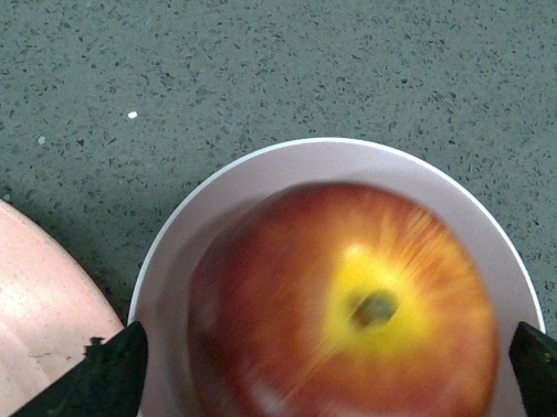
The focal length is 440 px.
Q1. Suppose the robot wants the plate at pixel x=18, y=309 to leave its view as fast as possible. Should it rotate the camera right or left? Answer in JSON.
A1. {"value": "right"}

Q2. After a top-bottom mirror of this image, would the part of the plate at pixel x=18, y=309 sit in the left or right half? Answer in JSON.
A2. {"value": "left"}

